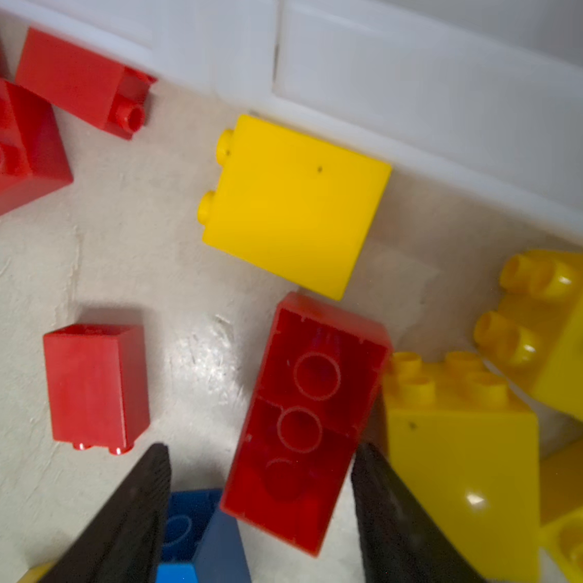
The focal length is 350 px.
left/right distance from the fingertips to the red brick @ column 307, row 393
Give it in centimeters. Just about 1.2 cm right.
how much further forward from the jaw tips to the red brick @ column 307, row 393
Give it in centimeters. About 1.0 cm.
